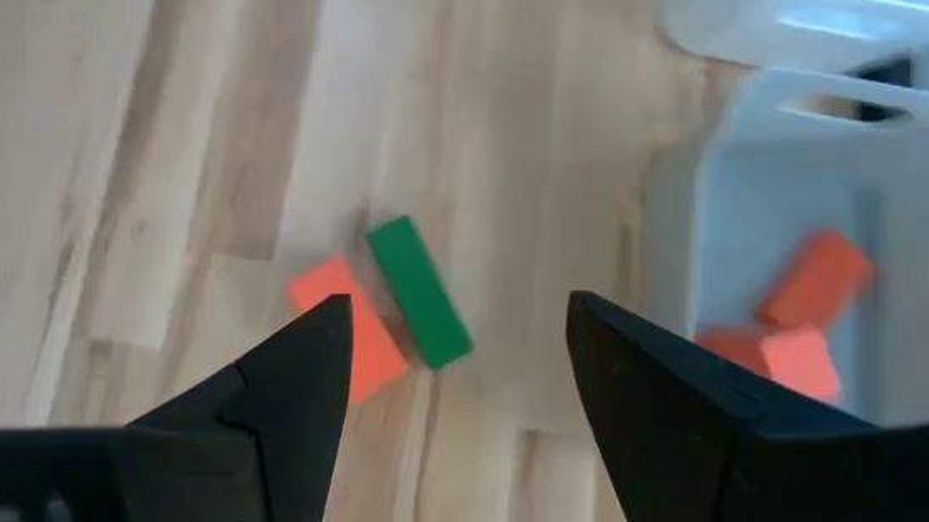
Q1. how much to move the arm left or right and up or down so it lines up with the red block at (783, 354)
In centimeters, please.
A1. 14.6 cm right, 7.6 cm down

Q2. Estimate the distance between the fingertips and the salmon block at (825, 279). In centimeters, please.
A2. 27.3 cm

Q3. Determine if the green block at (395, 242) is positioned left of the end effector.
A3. Yes

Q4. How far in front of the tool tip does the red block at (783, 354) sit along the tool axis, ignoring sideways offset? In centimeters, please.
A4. 9.8 cm

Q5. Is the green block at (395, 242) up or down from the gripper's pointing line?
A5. Down

